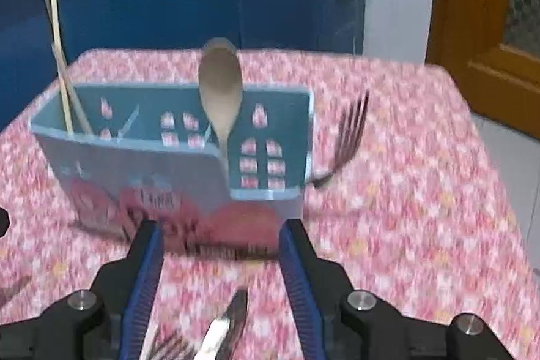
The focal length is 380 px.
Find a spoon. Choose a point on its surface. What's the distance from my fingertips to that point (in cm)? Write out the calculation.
Where the fingertips would meet: pixel (222, 239), depth ≈ 12.9 cm
Spoon: pixel (219, 70), depth ≈ 23.5 cm
Forward = object depth − fingertip depth = 23.5 − 12.9 = 10.6 cm
Right of the fingertips ≈ -0.1 cm
Down from the fingertips ≈ -7.8 cm
Straight-line distance = √(forward² + right² + down²) = √(10.6² + (-0.1)² + (-7.8)²) = 13.2 cm
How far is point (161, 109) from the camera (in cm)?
27.7
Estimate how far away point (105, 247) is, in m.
0.285
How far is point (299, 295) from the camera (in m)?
0.093
